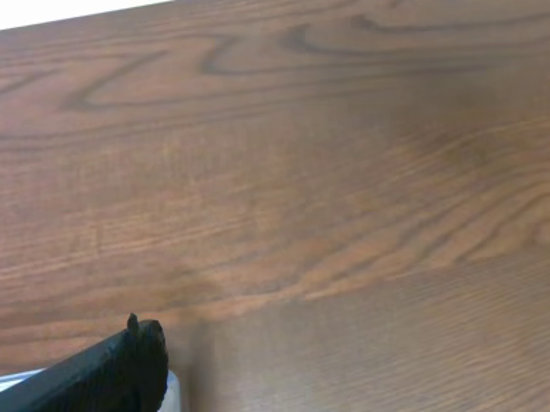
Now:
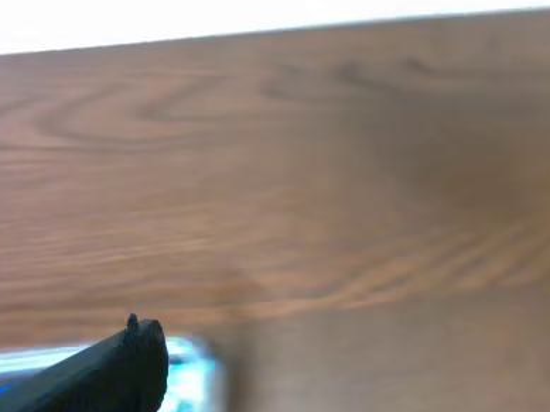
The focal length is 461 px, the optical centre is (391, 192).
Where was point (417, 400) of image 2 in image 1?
[388, 390]
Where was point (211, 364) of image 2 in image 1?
hidden
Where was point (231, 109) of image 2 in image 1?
[165, 90]
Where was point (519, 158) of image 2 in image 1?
[486, 120]
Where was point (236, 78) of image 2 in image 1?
[169, 54]
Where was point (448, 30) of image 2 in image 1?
out of view
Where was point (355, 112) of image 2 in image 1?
[303, 82]
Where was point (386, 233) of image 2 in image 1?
[345, 215]
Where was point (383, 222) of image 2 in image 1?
[341, 202]
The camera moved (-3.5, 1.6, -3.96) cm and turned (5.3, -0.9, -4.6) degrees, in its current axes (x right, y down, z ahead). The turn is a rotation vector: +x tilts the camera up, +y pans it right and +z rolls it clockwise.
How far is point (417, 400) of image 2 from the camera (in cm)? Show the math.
Same point in image 1: (388, 390)
Lens distortion: small
Without the rotation = (388, 390) rotated by (-5.3, 0.9, 4.6) degrees = (377, 442)
Shift in y = 442 - 400 = 42 px
Pixels from centre = 442 - 192 = 250 px
Depth = (focal length * move down - pixels from centre * move ahead) / shift = (461 * 1.6 - 250 * (-3.96)) / 42 = (737.6 - (-990)) / 42 = 1727.6 / 42 = 41.1 cm
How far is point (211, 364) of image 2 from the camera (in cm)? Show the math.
Same point in image 1: hidden, so can't triangulate
Estimated depth: about 40.5 cm
